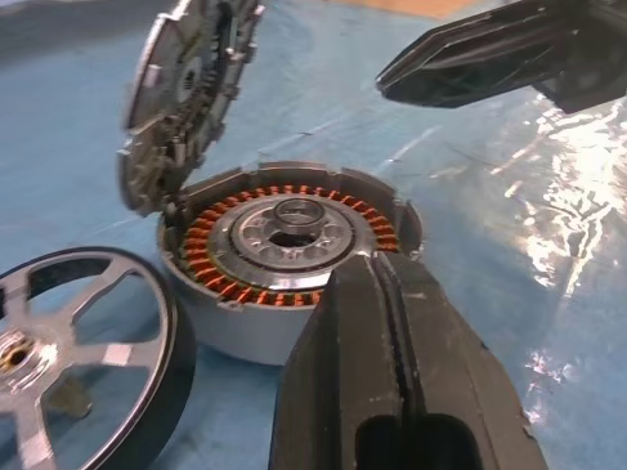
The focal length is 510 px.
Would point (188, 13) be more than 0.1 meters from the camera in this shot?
yes
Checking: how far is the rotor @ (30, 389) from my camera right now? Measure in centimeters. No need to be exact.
Its depth is about 12 centimeters.
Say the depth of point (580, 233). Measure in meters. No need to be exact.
The camera is 0.24 meters from point (580, 233).
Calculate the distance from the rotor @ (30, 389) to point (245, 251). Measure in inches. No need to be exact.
Best guess: 3 inches.
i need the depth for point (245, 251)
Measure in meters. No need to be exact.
I'd estimate 0.17 meters.
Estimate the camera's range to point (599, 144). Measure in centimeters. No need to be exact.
33 centimeters, roughly.
